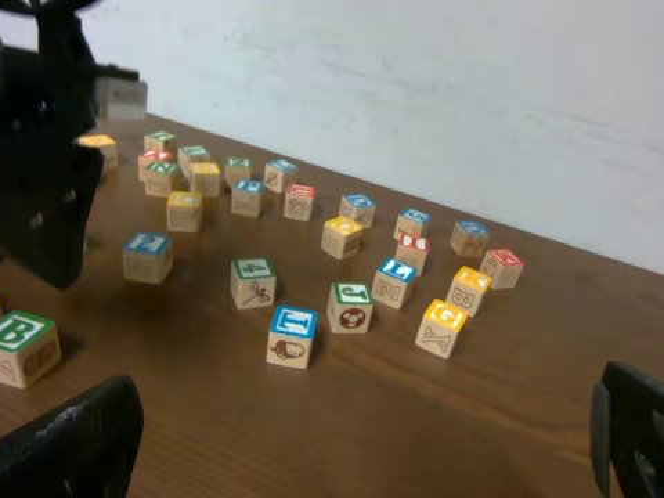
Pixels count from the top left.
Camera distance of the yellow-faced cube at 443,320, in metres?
0.357 m
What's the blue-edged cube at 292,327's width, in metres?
0.030 m
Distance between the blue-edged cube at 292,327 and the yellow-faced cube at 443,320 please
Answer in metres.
0.121 m
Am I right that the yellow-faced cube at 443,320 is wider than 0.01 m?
yes
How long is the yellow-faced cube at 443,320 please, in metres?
0.042 m
